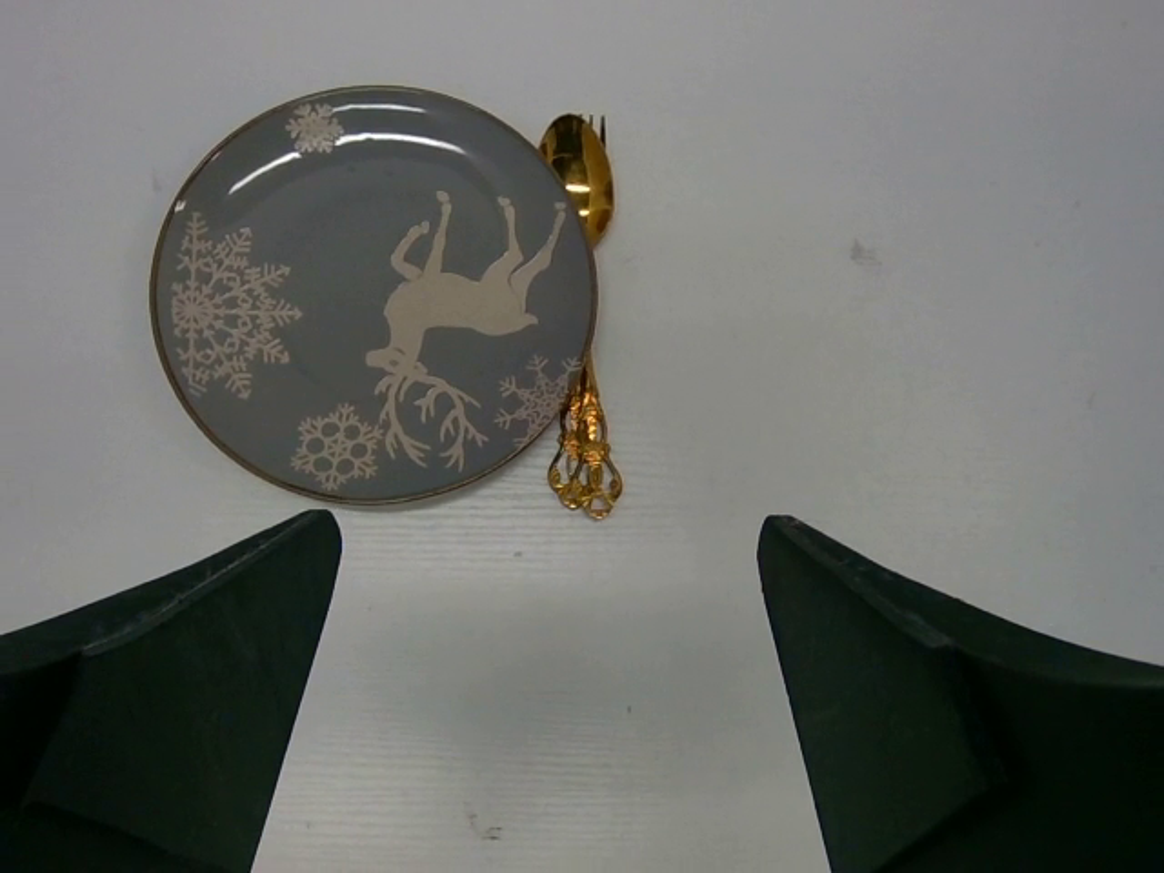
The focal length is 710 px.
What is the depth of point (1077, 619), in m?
0.371
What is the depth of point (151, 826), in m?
0.086
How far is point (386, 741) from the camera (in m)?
0.332
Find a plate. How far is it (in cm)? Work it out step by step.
Pixel: (373, 291)
Opposite edges: (150, 286), (595, 305)
Span in pixels = √((595 − 150)² + (305 − 286)²) = 445 px
True span ≈ 21.3 cm
Depth = focal length × true span / span in pixels = 710 × 21.3 / 445 = 34.0 cm
